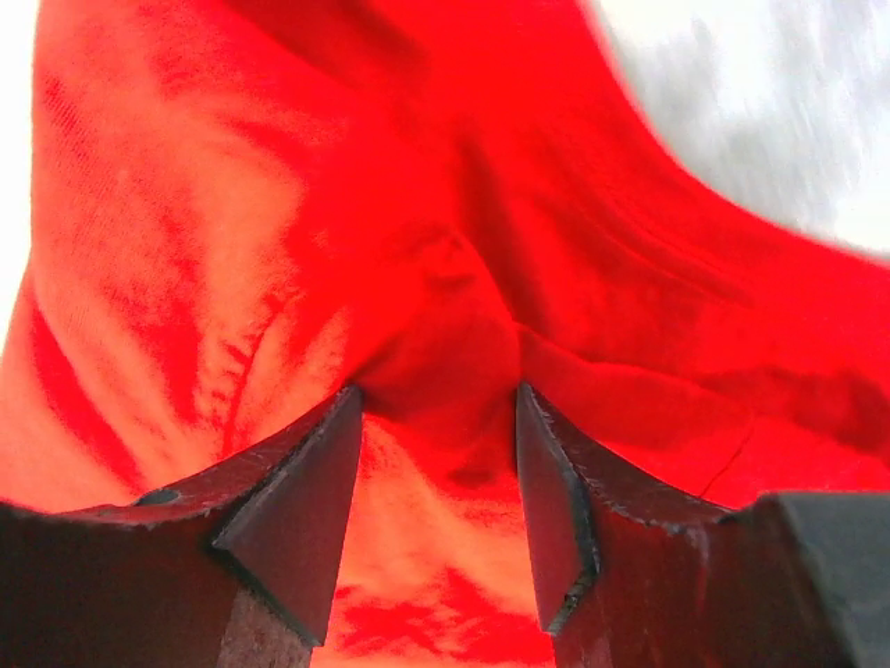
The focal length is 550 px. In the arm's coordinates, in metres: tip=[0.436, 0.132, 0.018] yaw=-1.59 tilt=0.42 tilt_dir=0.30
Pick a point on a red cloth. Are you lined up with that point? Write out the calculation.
Red cloth: pixel (415, 201)
Where the gripper would land: (436, 398)
Error right in the picture ≈ -0.004 m
Error up in the picture ≈ 0.054 m
Picture right, in the arm's axes = (cos(yaw), sin(yaw)) = (cos(-1.59), sin(-1.59)) = (-0.019, -1.000)
Picture up, in the arm's axes = (-sin(yaw), cos(yaw)) = (1.000, -0.019)
Move = error right * picture right + error up * picture up = -0.004 * (-0.019, -1.000) + 0.054 * (1.000, -0.019) = (0.054, 0.003) m
New position = tip + move = (0.436, 0.132) + (0.054, 0.003) = (0.490, 0.135) m
Length of the move = sqrt(0.054^2 + 0.003^2) = 0.054 m
Lined up (within 0.02 m)? 0.054 >= 0.02, so no
